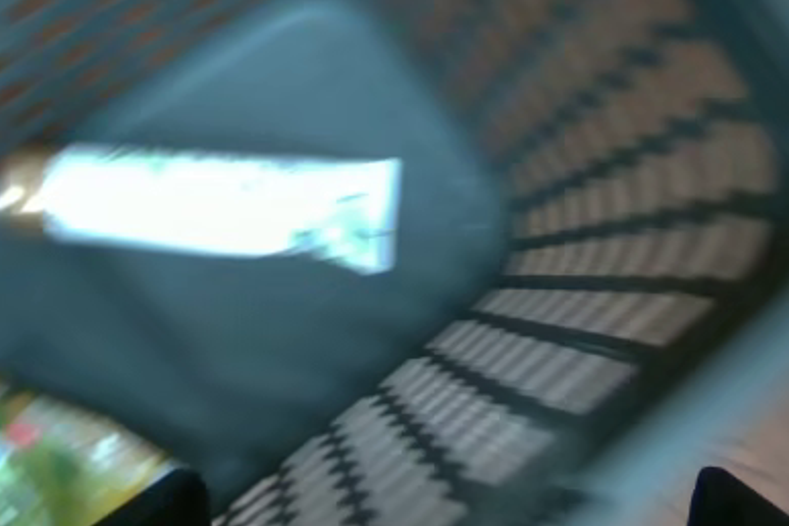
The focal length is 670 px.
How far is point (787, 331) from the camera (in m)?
0.190
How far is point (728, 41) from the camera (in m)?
0.221
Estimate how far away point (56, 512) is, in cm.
33.5
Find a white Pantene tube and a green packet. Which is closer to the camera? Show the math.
White Pantene tube: pixel (215, 204), depth ~ 36.6 cm
Green packet: pixel (29, 461), depth ~ 33.2 cm
Depths: 33.2 < 36.6
Closer to the camera: green packet
